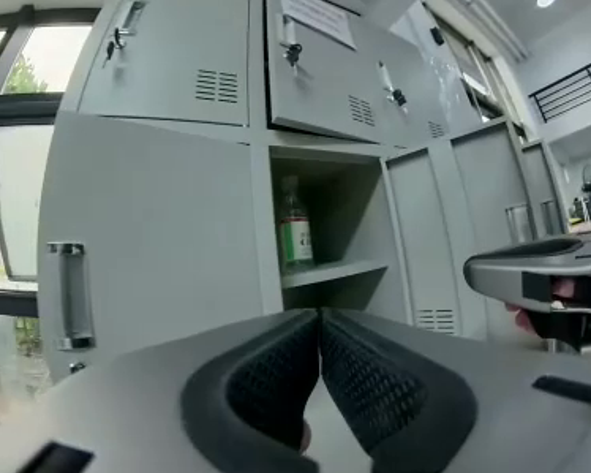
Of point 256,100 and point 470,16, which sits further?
point 470,16

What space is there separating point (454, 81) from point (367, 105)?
2.709 ft

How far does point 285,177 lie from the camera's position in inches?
19.81

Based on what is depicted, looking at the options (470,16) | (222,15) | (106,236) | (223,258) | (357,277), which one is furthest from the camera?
(470,16)

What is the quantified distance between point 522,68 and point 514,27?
4.089ft

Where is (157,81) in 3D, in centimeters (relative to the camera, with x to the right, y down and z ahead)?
(-22.3, -23.1, 30.0)

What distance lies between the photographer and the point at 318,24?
41.7 cm

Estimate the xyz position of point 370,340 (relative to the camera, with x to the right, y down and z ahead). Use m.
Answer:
(0.027, 0.039, 0.084)

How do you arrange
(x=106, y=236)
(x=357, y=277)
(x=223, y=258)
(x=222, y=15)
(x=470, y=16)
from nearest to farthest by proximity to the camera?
(x=106, y=236), (x=223, y=258), (x=222, y=15), (x=357, y=277), (x=470, y=16)

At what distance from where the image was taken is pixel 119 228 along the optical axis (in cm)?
23.8

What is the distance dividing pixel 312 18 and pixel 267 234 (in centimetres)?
50.0

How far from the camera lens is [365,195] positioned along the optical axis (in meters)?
0.54

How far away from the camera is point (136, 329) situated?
24.0 centimetres

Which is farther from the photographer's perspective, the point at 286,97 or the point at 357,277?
the point at 357,277

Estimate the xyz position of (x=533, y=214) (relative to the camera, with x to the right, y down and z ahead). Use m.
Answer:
(0.373, -0.018, 0.275)

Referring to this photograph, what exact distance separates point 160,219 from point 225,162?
11.9 cm

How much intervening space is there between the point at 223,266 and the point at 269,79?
0.33 meters

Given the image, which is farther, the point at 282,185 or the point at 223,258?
the point at 282,185

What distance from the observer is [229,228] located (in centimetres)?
32.1

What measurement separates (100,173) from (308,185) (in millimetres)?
481

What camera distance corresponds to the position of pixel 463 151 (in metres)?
0.35

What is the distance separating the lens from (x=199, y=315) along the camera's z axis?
0.28m

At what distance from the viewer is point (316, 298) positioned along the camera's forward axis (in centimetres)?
78.5
